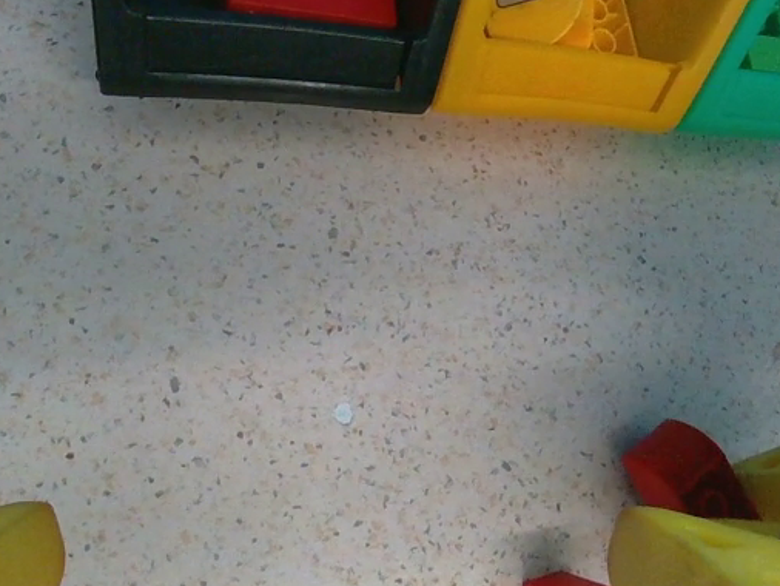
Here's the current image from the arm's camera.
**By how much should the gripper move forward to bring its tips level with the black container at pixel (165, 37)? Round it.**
0.14 m

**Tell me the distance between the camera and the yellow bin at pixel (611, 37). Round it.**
0.27 m

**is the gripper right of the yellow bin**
no

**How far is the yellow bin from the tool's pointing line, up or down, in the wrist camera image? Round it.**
0.06 m up

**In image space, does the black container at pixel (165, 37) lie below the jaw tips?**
no

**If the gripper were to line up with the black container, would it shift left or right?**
left

